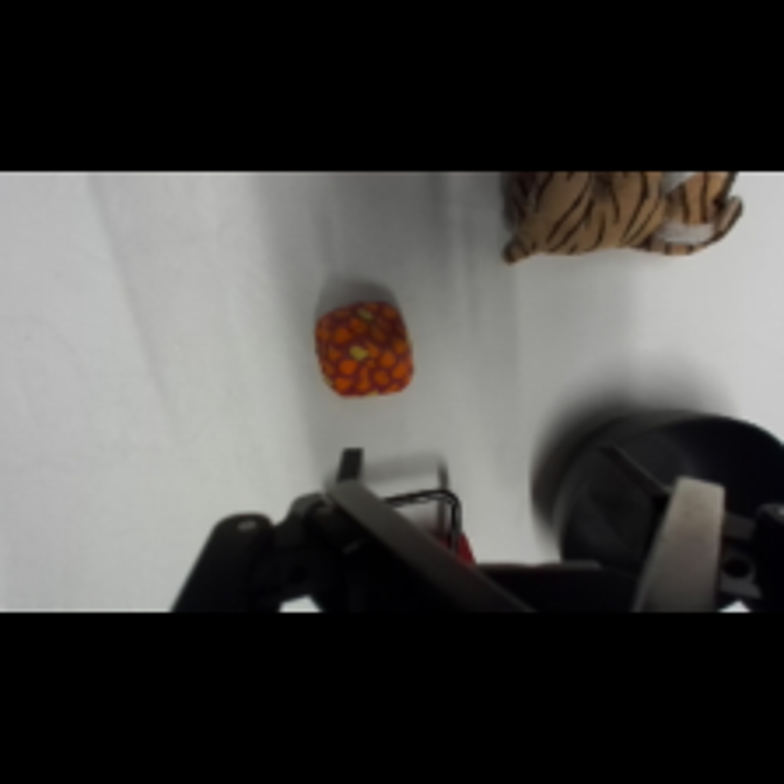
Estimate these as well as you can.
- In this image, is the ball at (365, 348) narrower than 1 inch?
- No
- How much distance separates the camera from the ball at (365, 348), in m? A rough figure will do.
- 0.26 meters
